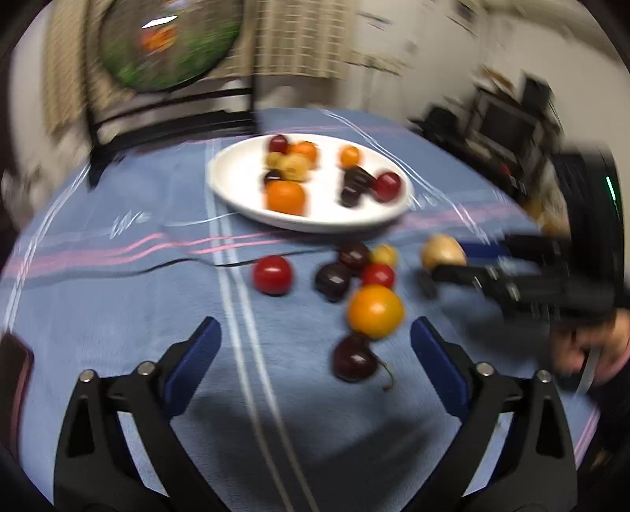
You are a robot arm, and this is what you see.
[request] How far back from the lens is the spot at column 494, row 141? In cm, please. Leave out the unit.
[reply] 106.6
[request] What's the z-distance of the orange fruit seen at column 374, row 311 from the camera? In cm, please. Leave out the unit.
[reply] 15.1
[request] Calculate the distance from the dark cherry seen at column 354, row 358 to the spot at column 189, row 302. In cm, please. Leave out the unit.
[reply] 13.0
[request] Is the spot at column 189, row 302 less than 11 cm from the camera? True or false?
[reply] false
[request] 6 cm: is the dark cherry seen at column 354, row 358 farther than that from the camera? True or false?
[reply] true
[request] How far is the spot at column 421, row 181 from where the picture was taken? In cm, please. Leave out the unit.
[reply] 35.6
